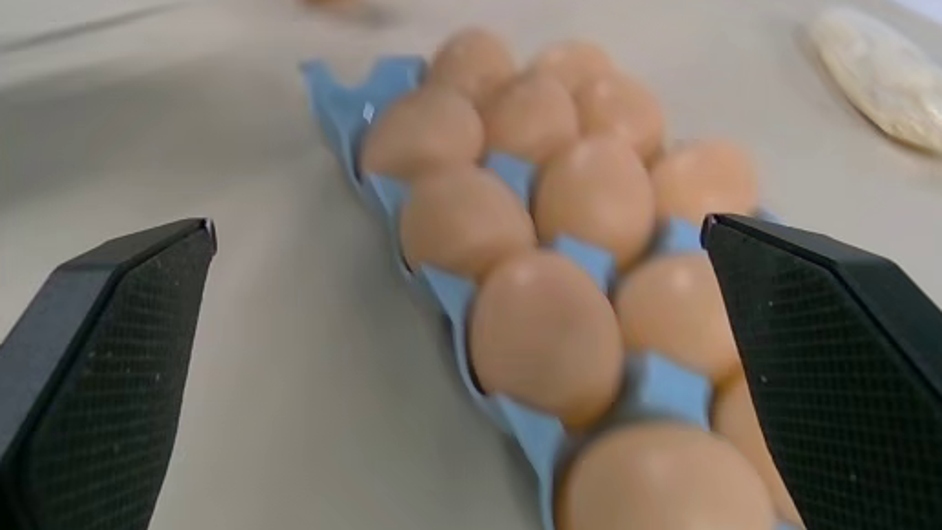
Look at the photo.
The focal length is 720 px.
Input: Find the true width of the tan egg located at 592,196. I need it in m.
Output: 0.041
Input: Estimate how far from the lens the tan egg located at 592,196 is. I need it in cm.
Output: 24.9
